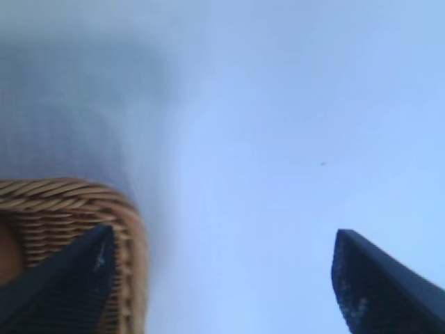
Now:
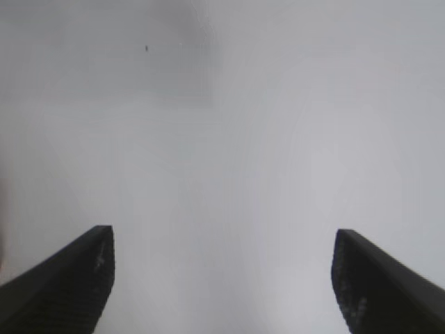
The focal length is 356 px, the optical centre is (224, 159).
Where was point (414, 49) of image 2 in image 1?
out of view
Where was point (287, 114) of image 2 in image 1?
[419, 254]
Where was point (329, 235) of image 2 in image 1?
out of view
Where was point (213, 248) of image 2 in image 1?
out of view
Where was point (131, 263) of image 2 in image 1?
out of view
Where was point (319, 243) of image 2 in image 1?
out of view
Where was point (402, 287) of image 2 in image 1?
on the gripper
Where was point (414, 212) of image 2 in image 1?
out of view
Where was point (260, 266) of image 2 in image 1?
out of view
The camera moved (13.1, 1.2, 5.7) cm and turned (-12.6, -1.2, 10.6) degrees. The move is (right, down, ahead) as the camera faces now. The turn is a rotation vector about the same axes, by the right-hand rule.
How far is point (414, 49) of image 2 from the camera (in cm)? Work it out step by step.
Same point in image 1: out of view, so can't triangulate
Depth ≈ 23.6 cm
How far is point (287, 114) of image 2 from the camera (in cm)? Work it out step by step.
Same point in image 1: (419, 254)
Lens distortion: small
With the camera's turn undone = (419, 254) rotated by (12.6, 1.2, -10.6) degrees = (431, 137)
Shift in x = 431 - 287 = 144 px
Pixels from centre = 431 - 224 = 207 px
Depth = (focal length * move right - pixels from centre * move ahead) / shift = (356 * 13.1 - 207 * 5.7) / 144 = (4663.6 - 1179.9) / 144 = 3483.7 / 144 = 24.2 cm
